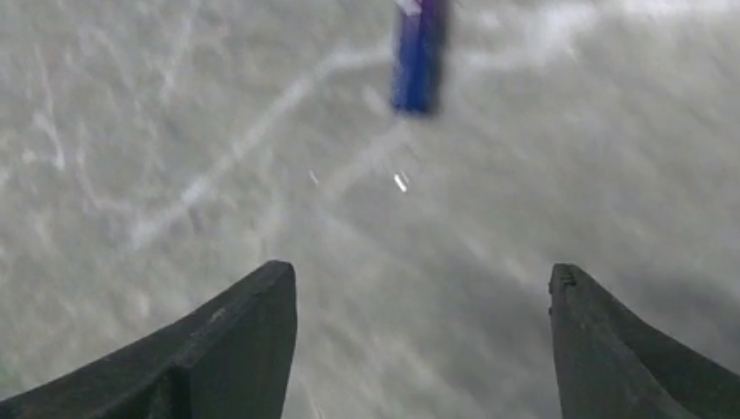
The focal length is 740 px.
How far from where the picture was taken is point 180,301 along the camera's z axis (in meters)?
0.256

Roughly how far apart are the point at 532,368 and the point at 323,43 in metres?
0.106

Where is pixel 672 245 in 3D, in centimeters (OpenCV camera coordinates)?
(6.9, 0.8, 16.4)

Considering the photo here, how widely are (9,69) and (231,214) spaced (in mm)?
121

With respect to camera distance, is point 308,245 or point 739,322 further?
point 308,245

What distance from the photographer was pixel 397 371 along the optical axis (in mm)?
210

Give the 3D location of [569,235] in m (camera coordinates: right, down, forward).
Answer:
(0.049, 0.006, 0.178)

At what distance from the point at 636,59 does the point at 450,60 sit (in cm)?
4.8

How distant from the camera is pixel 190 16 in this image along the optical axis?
239 millimetres

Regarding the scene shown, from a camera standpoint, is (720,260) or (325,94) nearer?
(720,260)

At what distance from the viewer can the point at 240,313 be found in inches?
4.49

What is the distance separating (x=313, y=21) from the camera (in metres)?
0.213

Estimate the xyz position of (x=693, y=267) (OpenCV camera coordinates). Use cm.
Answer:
(7.3, 1.3, 16.2)

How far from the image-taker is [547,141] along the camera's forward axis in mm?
178

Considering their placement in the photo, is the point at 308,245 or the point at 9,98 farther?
the point at 9,98

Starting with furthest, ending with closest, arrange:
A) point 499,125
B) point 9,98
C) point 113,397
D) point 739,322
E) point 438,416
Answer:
point 9,98
point 438,416
point 499,125
point 739,322
point 113,397

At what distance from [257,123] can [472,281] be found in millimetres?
83

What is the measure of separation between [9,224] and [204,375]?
0.784 ft

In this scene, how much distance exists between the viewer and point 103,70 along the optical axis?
26.4 centimetres

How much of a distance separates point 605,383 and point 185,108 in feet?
0.606

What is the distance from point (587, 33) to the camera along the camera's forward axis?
0.555ft

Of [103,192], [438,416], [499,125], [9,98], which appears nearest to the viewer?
[499,125]

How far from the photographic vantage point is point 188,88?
0.243 metres
